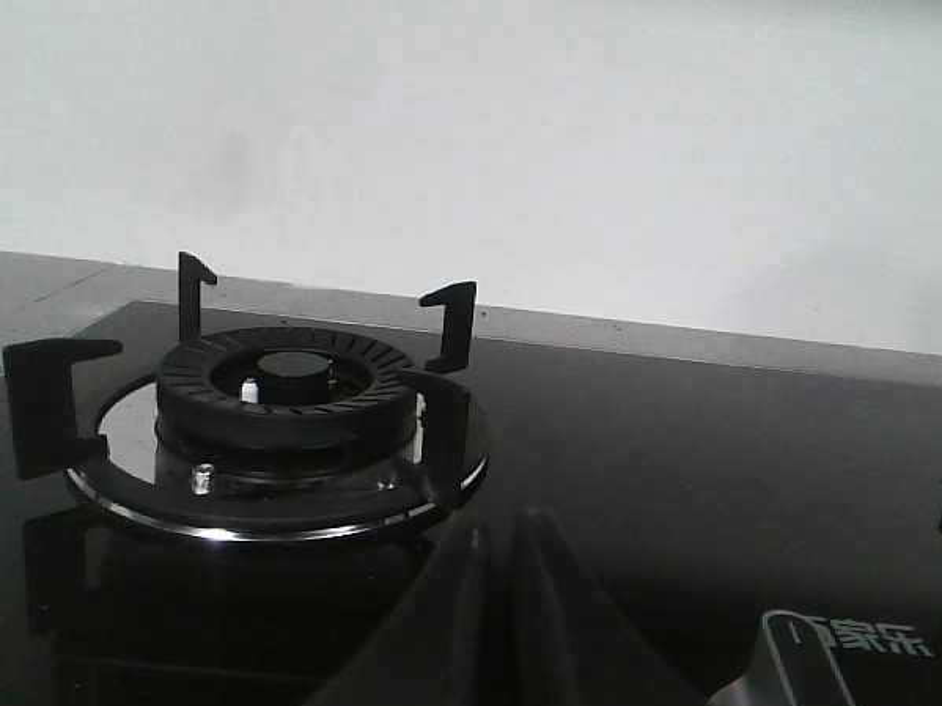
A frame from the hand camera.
Measured at the fingertips, my distance to the silver knob at column 791, row 703 is 10.8 centimetres.
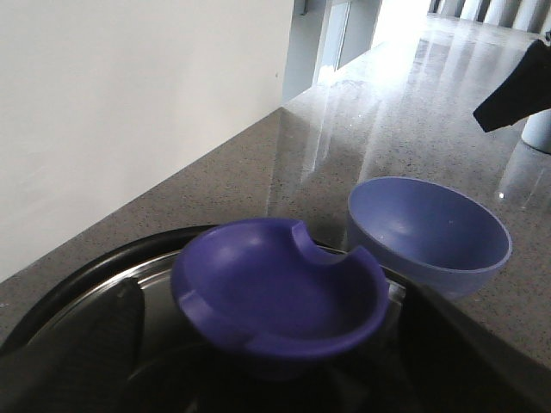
Measured at the fingertips, my distance to the lighter blue bowl at column 425, row 231 is 36.9 centimetres.
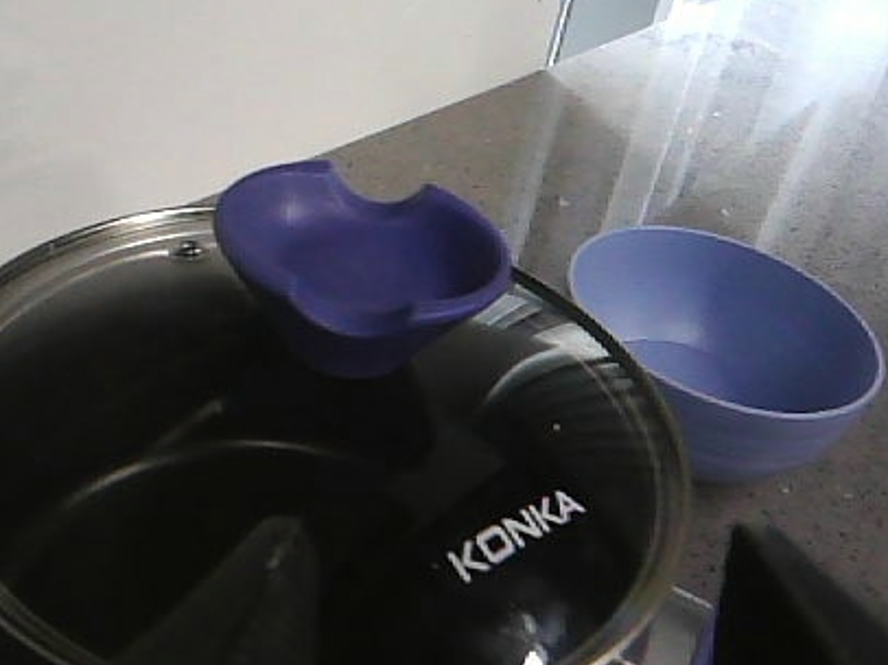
Measured at the fingertips, my distance to the lighter blue bowl at column 766, row 366 is 44.8 centimetres.
